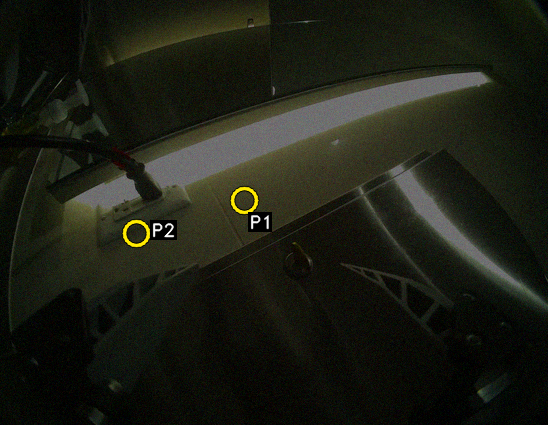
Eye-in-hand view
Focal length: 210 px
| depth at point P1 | 25 centimetres |
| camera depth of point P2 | 23 centimetres |
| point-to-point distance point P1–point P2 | 13 centimetres |
